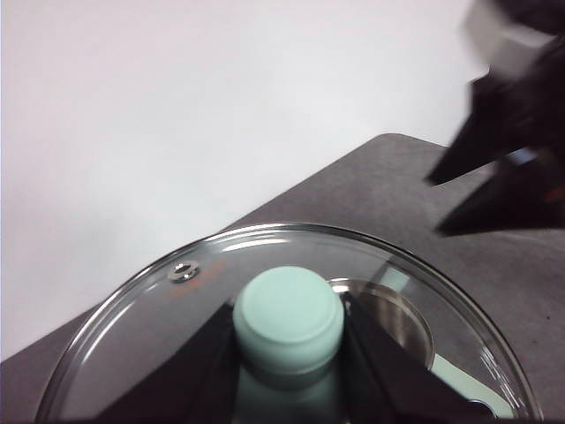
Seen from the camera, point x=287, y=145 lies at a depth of 84.7 cm.
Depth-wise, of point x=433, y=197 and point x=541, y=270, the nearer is point x=541, y=270.
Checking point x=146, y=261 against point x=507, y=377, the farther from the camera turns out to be point x=146, y=261.
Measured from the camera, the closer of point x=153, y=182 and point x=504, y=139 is point x=504, y=139.
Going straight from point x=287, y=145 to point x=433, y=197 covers 32.4 cm.
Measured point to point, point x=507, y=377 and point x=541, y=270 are 61.0 cm apart.
